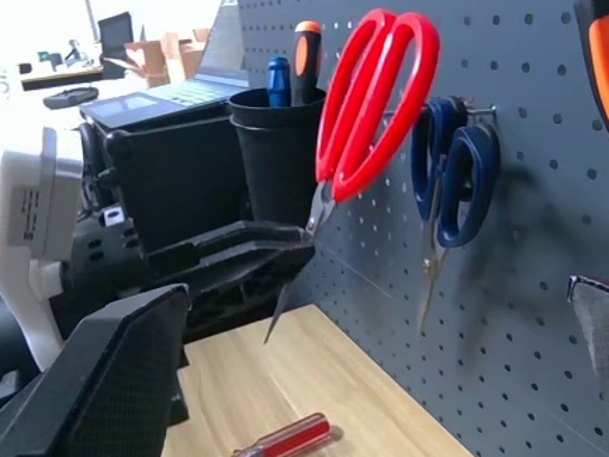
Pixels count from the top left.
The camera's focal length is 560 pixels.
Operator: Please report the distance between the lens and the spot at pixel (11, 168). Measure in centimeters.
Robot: 17.6 centimeters
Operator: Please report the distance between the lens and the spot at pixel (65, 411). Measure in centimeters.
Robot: 6.5 centimeters
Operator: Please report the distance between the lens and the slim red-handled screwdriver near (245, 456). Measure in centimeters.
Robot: 43.1 centimeters
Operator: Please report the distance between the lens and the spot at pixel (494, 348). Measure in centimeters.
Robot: 36.0 centimeters
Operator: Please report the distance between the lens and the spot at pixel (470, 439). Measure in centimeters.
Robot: 41.7 centimeters
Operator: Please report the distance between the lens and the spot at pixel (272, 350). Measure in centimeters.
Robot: 59.6 centimeters
